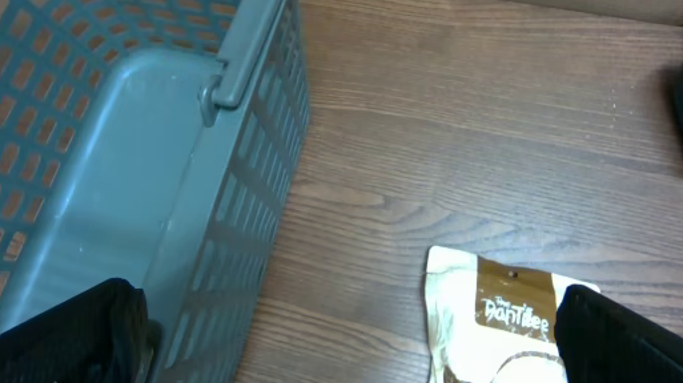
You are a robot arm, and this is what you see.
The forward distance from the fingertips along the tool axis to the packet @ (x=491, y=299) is 8 in.
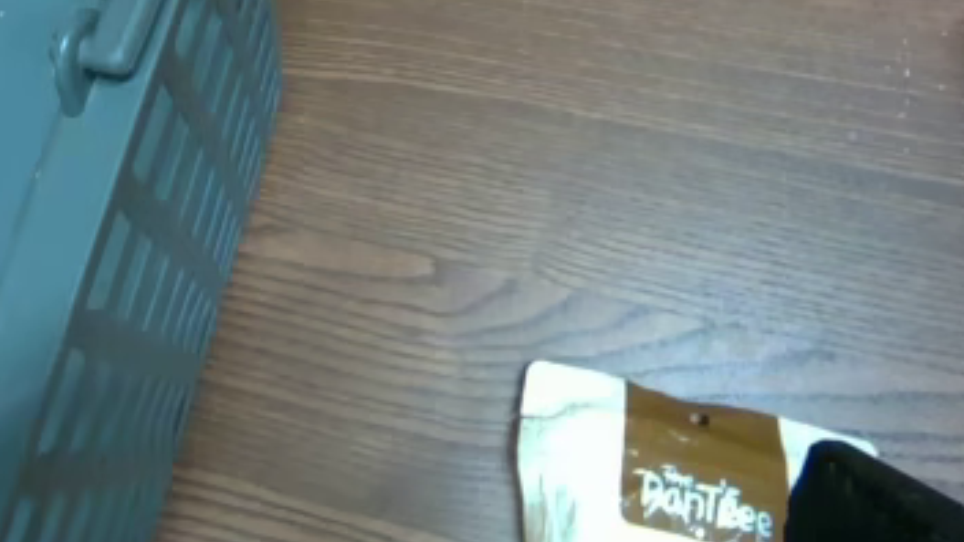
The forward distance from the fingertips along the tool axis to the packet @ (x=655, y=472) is 8 in.
